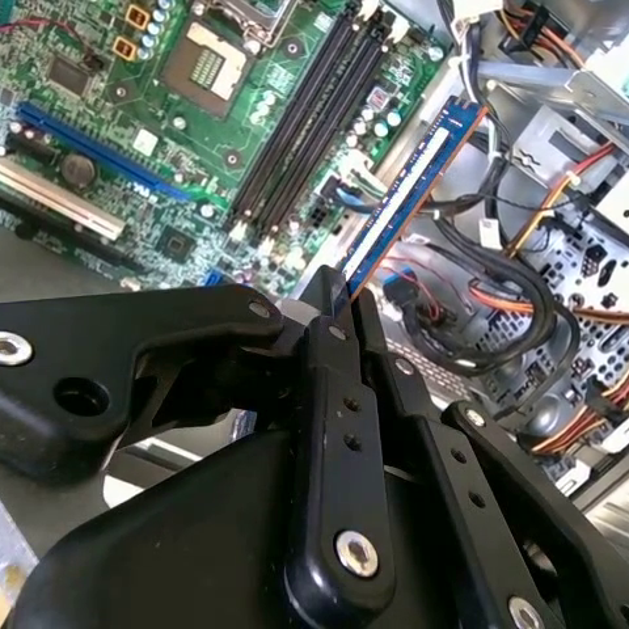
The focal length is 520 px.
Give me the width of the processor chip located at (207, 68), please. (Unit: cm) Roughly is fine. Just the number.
4
